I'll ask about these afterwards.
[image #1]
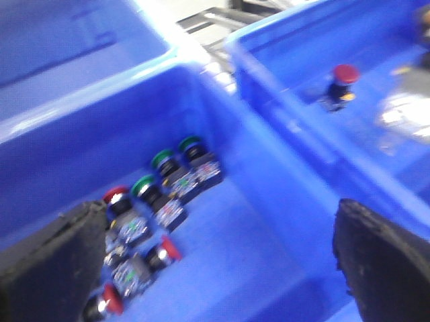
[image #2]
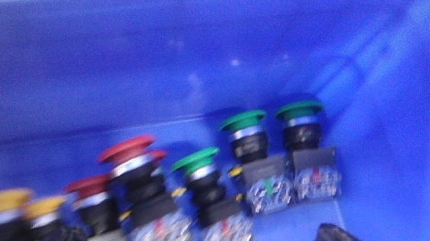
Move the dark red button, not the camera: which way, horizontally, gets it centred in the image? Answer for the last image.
Right.
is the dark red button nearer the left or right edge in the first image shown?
Right.
